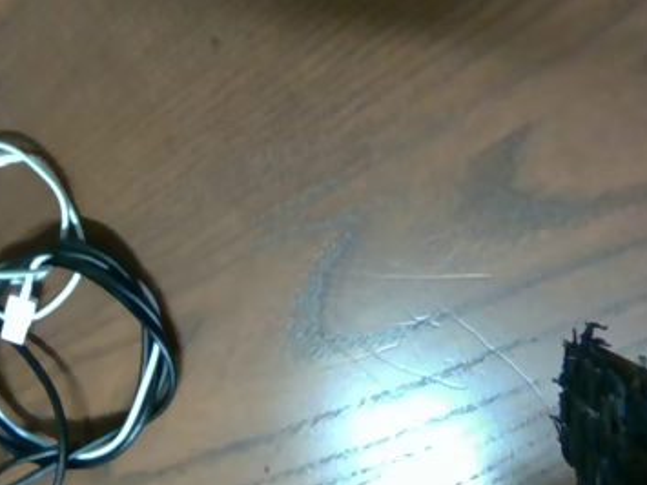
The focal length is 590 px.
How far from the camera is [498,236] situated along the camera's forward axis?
0.794ft

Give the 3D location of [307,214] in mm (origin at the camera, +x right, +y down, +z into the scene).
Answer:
(-8, -12, 257)

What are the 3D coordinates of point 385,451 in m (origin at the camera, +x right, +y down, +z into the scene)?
(0.025, 0.089, 0.265)

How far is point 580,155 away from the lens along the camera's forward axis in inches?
9.14

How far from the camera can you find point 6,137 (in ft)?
0.929

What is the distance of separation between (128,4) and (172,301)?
0.462ft

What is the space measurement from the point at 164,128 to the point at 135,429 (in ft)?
0.470

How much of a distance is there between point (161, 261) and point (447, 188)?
0.133 m

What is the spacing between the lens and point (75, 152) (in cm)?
27.6

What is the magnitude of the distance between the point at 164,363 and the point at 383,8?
0.184 m

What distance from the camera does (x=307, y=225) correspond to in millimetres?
257

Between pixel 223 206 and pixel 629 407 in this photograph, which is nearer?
pixel 629 407

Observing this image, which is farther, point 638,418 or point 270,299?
point 270,299

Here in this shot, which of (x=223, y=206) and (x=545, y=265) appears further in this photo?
(x=223, y=206)

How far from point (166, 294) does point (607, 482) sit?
8.75 inches

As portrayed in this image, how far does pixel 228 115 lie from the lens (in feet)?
0.845

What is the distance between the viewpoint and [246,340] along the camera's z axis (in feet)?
0.888

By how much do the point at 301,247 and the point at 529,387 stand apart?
10.6 cm

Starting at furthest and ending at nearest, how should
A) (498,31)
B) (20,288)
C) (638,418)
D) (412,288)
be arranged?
(20,288) > (412,288) > (498,31) > (638,418)

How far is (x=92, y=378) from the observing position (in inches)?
11.48

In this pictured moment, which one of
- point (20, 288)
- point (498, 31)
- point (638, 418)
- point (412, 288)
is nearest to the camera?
point (638, 418)

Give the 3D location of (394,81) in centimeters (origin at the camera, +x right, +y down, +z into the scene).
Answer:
(2.8, -6.5, 24.1)

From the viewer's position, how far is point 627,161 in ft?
0.752
